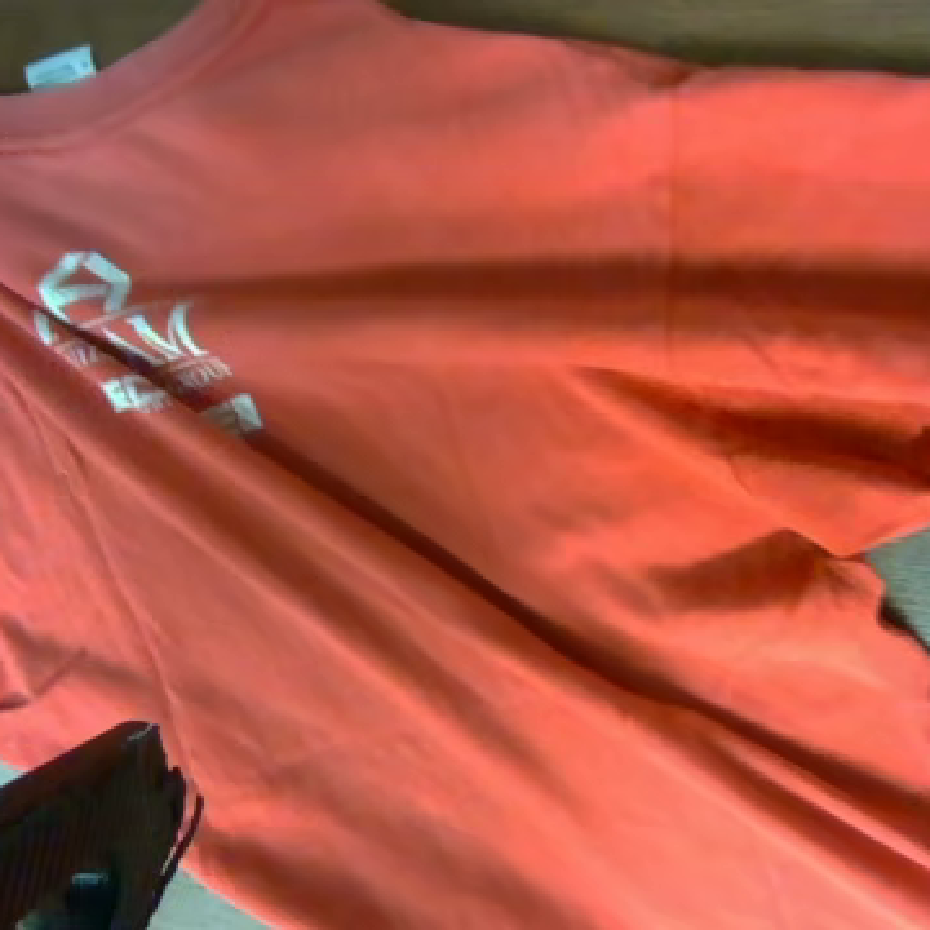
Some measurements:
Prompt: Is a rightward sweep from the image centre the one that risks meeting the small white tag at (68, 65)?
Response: No

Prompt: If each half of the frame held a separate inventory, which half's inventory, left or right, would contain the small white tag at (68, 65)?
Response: Left

